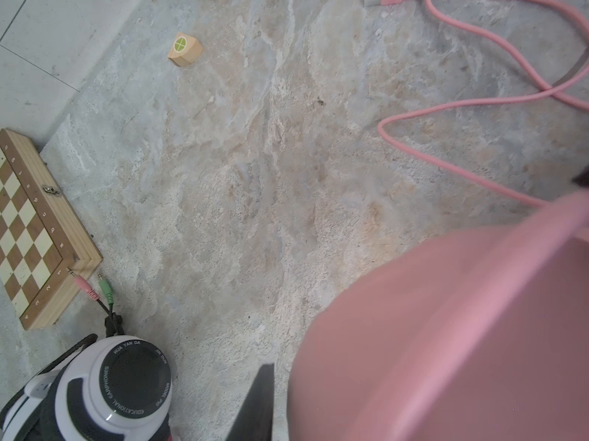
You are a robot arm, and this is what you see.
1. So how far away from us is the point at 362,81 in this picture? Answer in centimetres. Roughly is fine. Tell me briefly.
The distance from the camera to the point at 362,81 is 24 cm.
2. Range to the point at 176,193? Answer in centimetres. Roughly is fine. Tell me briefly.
The camera is separated from the point at 176,193 by 29 cm.
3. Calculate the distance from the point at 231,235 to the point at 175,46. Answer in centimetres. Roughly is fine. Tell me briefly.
The Euclidean distance from the point at 231,235 to the point at 175,46 measures 22 cm.
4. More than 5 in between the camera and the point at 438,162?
Yes.
